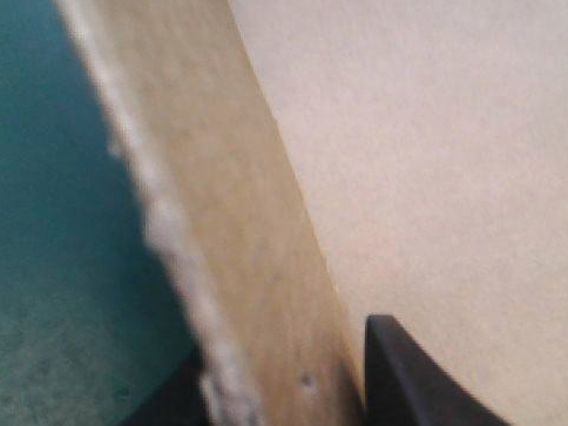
Question: What's the depth of the spot at pixel <277, 20> in this frame (cm)? No need to be exact.
Answer: It's 14 centimeters away.

Question: Depth estimate for the spot at pixel <435, 349>, please. [cm] No need to be exact.
Answer: That's 16 centimeters.

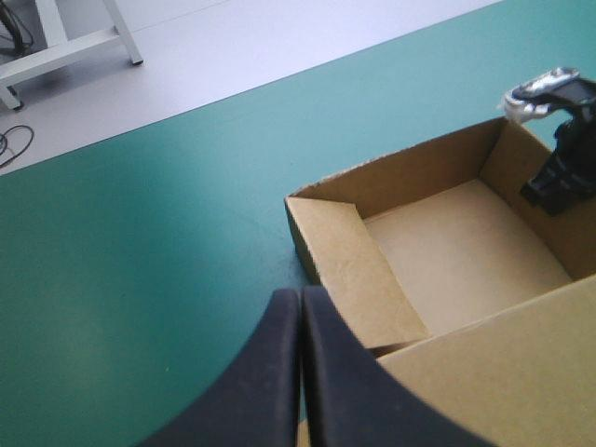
Question: What's the depth of the spot at pixel <343, 151> in this frame (cm)? No need to be exact.
Answer: It's 64 centimeters away.

Question: Depth estimate for the spot at pixel <329, 402>, please. [cm] No need to be exact.
Answer: That's 7 centimeters.

